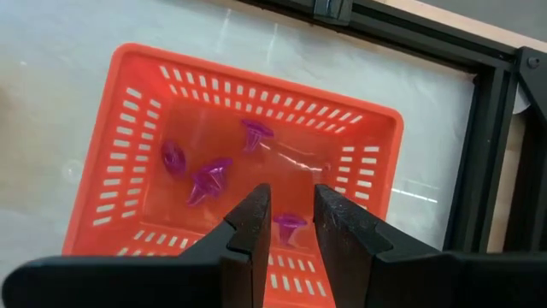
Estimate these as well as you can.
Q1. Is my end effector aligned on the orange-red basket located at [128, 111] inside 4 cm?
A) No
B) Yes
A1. A

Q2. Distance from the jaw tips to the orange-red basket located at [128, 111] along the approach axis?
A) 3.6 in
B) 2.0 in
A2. B

